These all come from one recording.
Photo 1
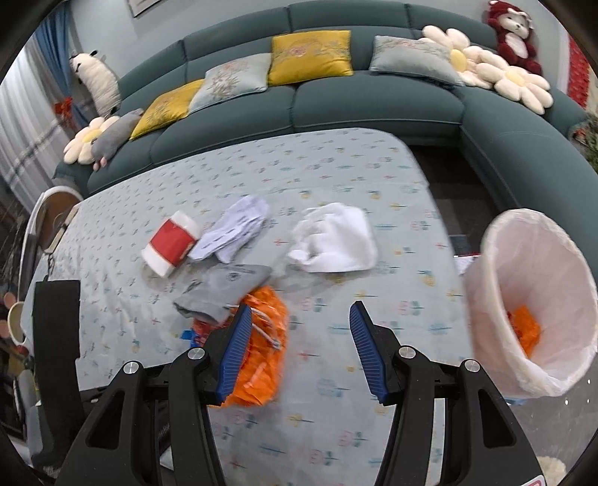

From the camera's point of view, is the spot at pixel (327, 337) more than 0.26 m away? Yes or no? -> No.
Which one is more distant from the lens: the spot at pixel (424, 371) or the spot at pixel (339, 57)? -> spot at pixel (339, 57)
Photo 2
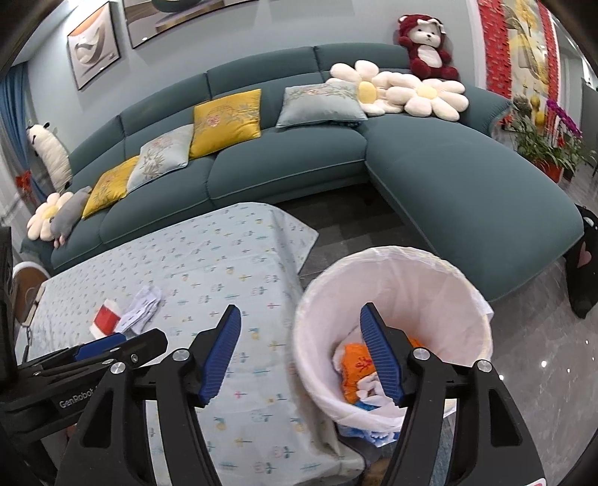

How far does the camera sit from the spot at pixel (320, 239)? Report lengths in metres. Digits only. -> 1.054
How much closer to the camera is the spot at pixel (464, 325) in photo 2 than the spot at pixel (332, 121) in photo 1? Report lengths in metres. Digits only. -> 0.488
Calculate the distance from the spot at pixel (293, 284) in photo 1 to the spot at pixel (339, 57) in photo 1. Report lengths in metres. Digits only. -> 1.077
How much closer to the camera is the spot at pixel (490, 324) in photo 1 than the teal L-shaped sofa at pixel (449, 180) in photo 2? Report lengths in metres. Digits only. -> 0.383
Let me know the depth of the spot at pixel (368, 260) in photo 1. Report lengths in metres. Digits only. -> 0.232
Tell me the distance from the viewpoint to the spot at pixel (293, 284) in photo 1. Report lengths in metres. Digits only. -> 0.245
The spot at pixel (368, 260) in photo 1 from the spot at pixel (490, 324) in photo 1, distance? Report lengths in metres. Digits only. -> 0.145
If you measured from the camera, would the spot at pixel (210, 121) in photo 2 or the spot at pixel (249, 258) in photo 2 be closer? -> spot at pixel (249, 258) in photo 2
